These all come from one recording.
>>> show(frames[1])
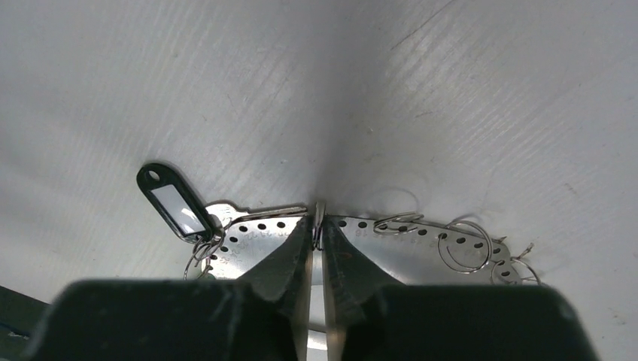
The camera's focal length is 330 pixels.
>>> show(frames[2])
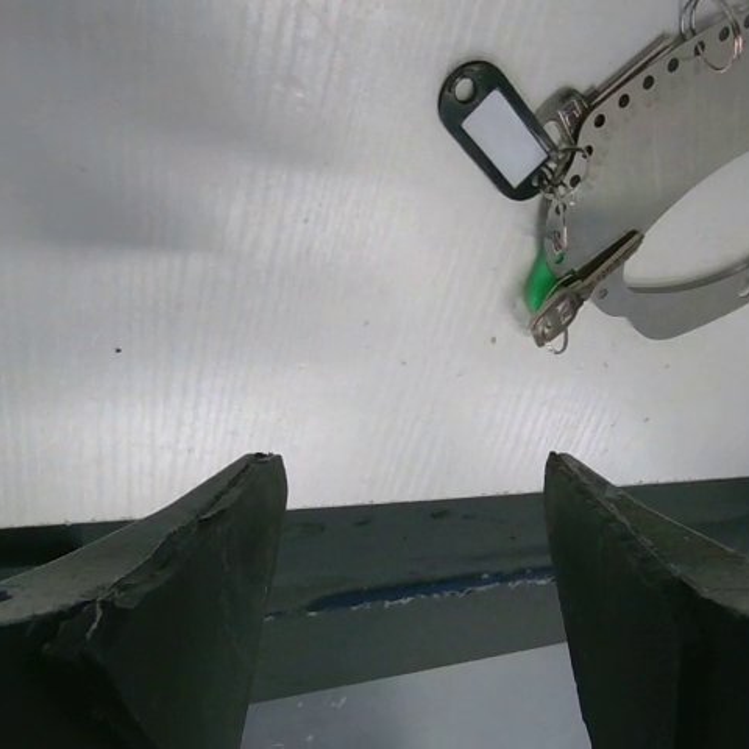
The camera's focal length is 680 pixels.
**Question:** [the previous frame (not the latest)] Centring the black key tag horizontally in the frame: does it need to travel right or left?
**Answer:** Right.

